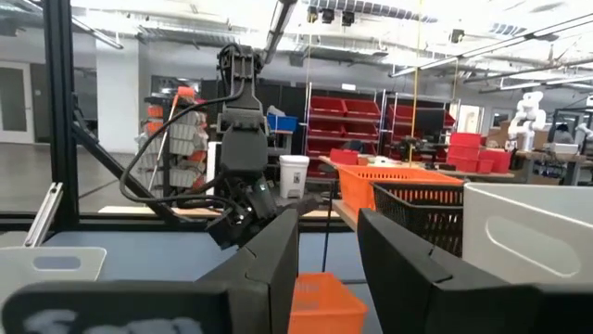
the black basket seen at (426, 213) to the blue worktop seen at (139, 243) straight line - 0.54 m
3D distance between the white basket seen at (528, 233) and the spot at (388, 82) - 5.04 m
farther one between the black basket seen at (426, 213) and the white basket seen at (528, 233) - the black basket
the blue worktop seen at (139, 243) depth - 0.59 m
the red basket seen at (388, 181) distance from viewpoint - 0.38 m
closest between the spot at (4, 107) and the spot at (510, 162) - the spot at (510, 162)
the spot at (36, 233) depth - 0.54 m
